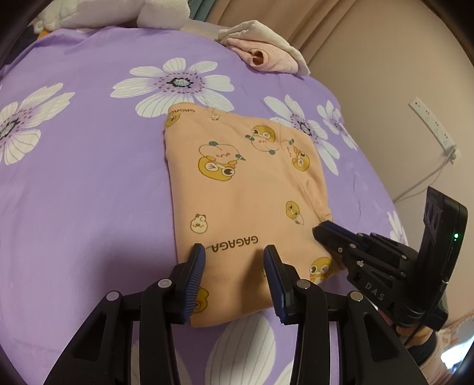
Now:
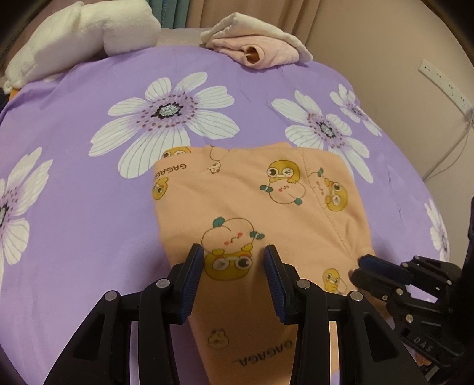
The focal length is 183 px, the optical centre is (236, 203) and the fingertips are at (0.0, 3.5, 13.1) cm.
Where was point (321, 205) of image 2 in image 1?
[288, 162]
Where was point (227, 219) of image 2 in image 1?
[219, 143]
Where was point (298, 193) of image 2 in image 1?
[273, 147]
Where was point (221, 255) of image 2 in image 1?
[213, 161]
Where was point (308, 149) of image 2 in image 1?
[284, 126]
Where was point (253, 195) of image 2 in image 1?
[239, 139]
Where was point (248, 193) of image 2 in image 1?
[237, 137]
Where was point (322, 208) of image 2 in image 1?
[289, 164]
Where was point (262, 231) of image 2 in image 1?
[244, 157]
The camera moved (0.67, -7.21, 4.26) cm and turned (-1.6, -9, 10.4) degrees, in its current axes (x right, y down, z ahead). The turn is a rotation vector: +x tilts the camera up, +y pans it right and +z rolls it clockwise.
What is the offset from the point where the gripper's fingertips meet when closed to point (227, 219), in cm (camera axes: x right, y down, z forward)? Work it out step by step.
In image 1: (219, 143)
Lens distortion: small
With the camera's turn undone = (219, 143) rotated by (1.6, 9, -10.4) degrees = (237, 139)
Parallax in y = 139 - 219 = -80 px
Pixels from centre = 139 - 203 = -64 px
Depth = (focal length * move down - pixels from centre * move ahead) / parallax = (183 * (-7.21) - (-64) * 4.26) / (-80) = (-1319.43 - (-272.64)) / (-80) = -1046.79 / (-80) = 13.1 cm
Right of the camera = (x - centre x) * depth / focal length = (227 - 236) * 13.1 / 183 = -0.6 cm
Down from the camera = (y - centre y) * depth / focal length = (219 - 203) * 13.1 / 183 = 1.1 cm
Offset = (right, down, depth) - fingertips = (-0.6, 1.1, 13.1) - (0.0, 3.5, 13.1) = (-0.6, -2.4, 0.0) cm
Between the fingers? no
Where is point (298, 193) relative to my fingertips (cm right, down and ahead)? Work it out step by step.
In image 1: (273, 147)
Lens distortion: small
With the camera's turn undone = (273, 147) rotated by (1.6, 9, -10.4) degrees = (293, 130)
Parallax in y = 130 - 193 = -63 px
Pixels from centre = 130 - 203 = -73 px
Depth = (focal length * move down - pixels from centre * move ahead) / parallax = (183 * (-7.21) - (-73) * 4.26) / (-63) = (-1319.43 - (-310.98)) / (-63) = -1008.45 / (-63) = 16.0 cm
Right of the camera: about 5.7 cm
Down from the camera: about -0.9 cm
Offset = (right, down, depth) - fingertips = (5.7, -0.9, 16.0) - (0.0, 3.5, 13.1) = (5.7, -4.4, 2.9) cm
Between the fingers? no
